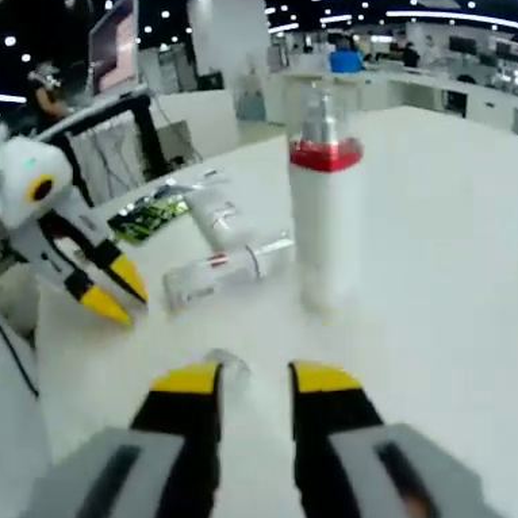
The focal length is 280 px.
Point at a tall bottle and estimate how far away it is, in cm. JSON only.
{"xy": [325, 150], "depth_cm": 14.8}
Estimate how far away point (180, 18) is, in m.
3.689
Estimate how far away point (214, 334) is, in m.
0.215
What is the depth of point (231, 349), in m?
0.201
